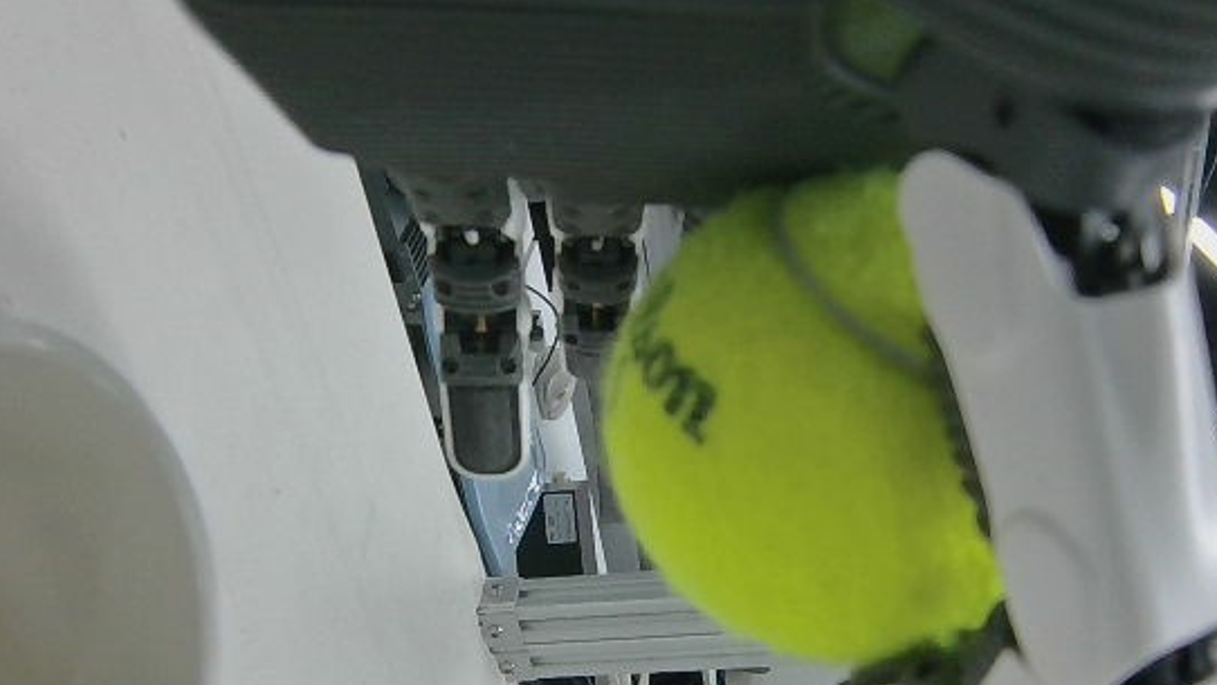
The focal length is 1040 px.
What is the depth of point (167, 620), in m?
0.20
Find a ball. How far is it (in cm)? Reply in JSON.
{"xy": [787, 475], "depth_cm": 10.4}
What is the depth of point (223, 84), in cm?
40.1
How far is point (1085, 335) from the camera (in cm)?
7.6
